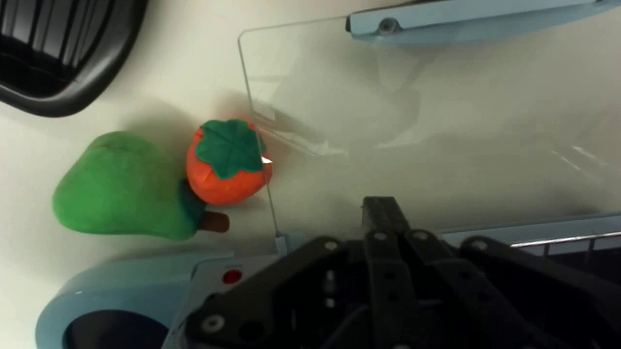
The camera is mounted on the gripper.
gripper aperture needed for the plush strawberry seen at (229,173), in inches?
1.9 inches.
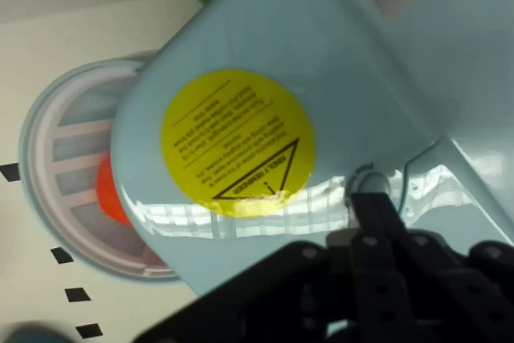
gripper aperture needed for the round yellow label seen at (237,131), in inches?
2.5 inches.
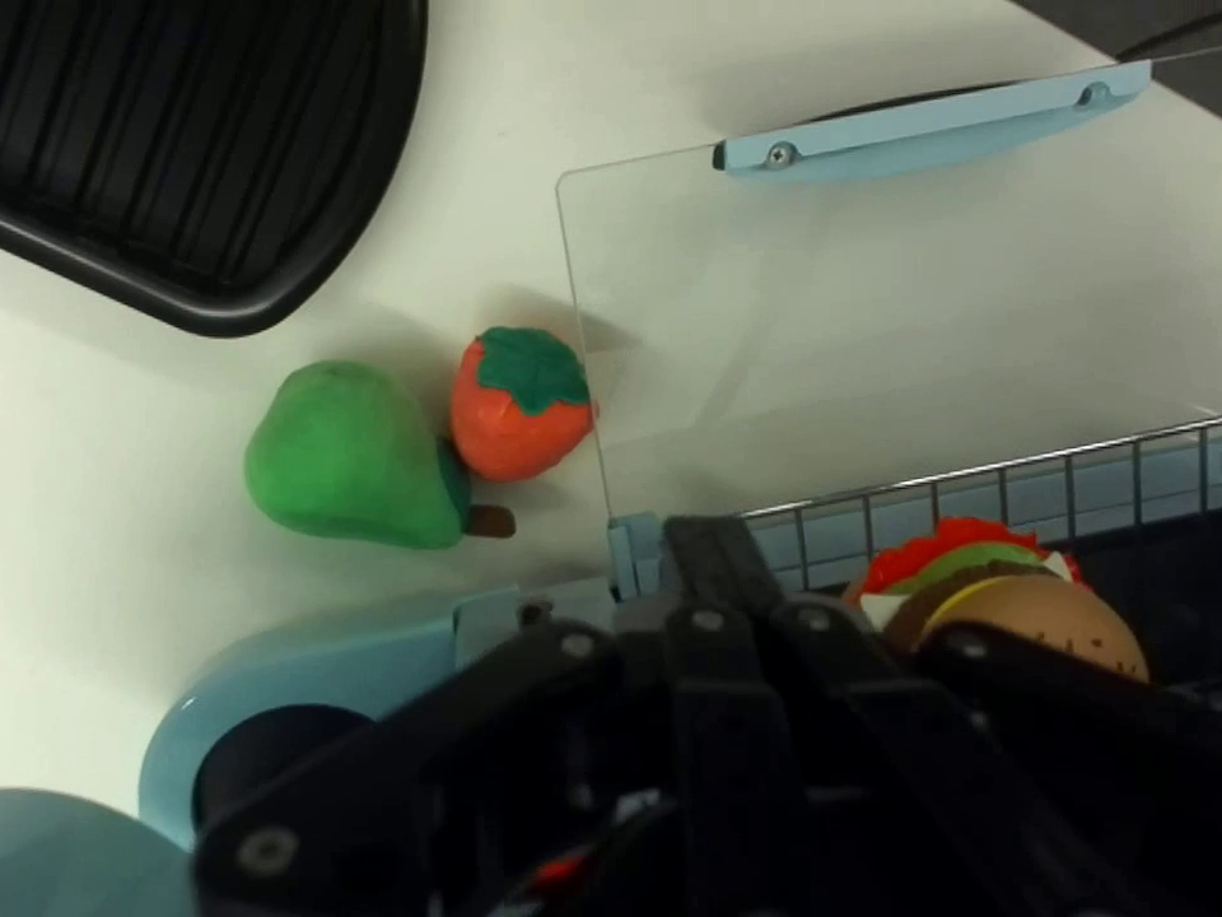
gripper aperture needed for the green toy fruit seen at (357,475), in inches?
2.8 inches.
